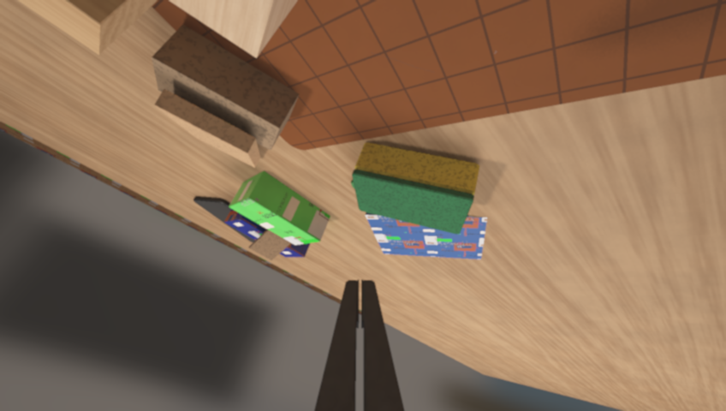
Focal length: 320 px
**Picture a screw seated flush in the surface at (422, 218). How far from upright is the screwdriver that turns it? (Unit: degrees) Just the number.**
0

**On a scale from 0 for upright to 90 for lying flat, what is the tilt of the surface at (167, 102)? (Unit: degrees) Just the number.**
22

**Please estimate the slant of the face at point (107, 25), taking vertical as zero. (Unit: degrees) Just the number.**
0

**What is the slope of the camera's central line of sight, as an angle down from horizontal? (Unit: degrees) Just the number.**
27

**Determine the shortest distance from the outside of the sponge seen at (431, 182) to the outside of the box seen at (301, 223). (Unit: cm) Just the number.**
11.4

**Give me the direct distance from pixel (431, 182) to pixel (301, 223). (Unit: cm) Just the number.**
19.8

